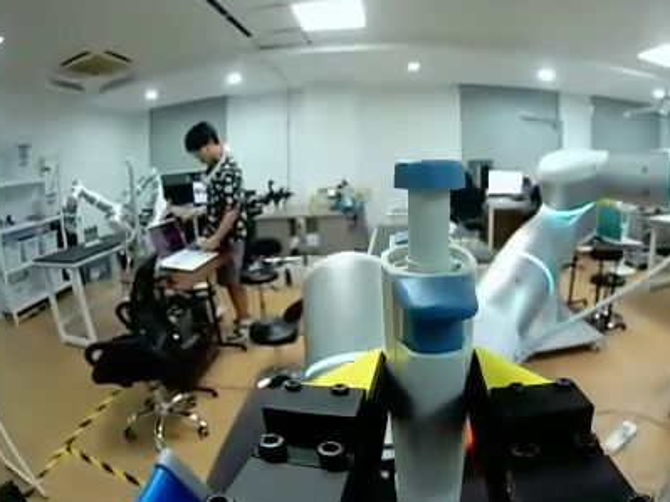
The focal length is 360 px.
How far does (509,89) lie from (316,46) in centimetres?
323.3

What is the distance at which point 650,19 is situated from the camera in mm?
1619

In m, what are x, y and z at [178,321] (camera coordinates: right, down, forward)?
(-1.173, 0.524, 2.425)

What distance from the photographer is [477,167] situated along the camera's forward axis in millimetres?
4944

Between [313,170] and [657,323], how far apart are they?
4691 millimetres

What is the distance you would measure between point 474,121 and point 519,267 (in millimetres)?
5193

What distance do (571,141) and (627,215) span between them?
214.6cm

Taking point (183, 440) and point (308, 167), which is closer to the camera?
point (183, 440)

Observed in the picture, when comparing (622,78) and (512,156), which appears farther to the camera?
(512,156)

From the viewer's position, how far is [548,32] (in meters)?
2.567

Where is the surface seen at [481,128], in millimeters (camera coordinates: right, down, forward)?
(2186, -1884, 4886)

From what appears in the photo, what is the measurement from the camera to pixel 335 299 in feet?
1.034

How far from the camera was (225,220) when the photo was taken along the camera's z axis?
91.90 inches

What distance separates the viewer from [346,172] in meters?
5.090

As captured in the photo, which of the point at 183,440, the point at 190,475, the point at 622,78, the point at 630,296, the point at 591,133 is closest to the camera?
the point at 190,475

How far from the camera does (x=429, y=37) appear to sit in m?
3.179

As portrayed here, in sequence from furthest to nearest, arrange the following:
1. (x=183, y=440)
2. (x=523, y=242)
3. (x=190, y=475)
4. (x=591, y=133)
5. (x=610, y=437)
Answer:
(x=591, y=133) > (x=183, y=440) > (x=610, y=437) > (x=523, y=242) > (x=190, y=475)

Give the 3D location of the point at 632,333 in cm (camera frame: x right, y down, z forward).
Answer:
(220.7, 71.6, 198.2)

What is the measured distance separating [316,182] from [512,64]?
10.408ft

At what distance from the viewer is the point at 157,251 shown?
2.036m

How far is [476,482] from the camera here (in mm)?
472

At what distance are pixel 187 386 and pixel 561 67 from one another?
198.44 inches

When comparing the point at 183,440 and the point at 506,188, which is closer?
the point at 183,440
